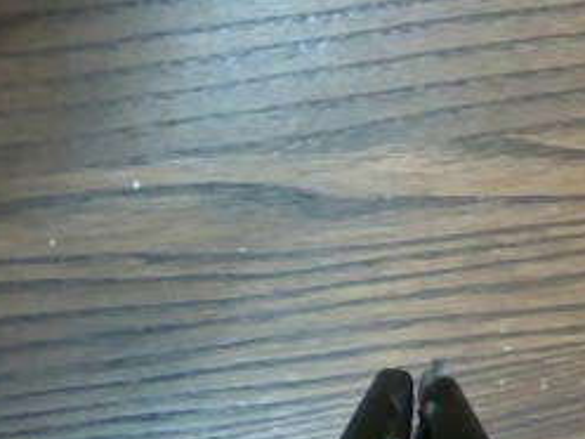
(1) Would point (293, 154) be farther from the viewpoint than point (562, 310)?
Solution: No
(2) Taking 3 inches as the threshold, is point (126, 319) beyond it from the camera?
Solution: Yes
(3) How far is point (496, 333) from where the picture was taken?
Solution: ~7.6 inches
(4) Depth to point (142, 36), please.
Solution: ~6.2 inches
